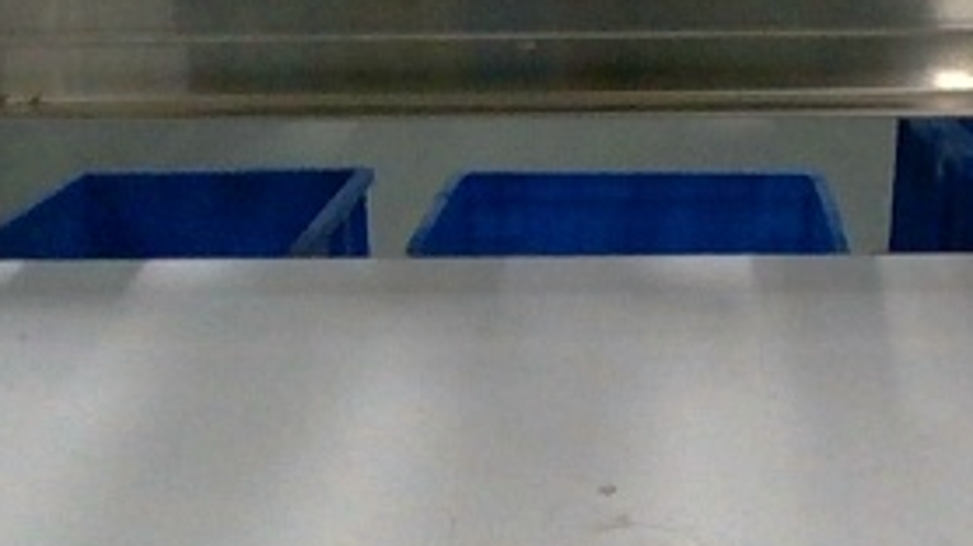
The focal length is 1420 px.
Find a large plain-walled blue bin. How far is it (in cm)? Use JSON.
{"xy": [155, 211], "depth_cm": 156.5}
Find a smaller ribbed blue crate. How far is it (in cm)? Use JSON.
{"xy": [561, 211], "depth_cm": 156.2}
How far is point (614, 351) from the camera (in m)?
0.56
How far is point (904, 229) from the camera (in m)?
1.07
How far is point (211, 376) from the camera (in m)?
0.54
